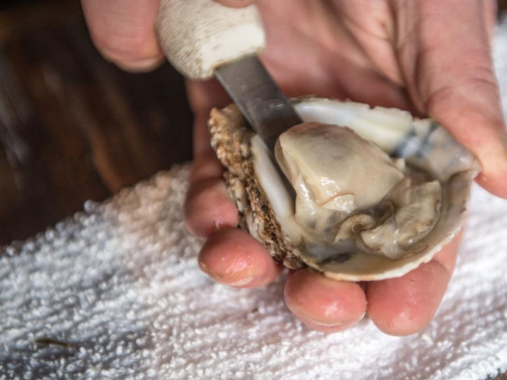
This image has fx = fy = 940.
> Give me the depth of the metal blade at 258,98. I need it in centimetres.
26.5
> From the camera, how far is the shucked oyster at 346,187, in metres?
0.247
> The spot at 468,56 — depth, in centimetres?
26.3
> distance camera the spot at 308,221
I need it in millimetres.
252
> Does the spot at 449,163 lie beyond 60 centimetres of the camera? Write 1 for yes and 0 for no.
0
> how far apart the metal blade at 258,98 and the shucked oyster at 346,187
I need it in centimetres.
3.9
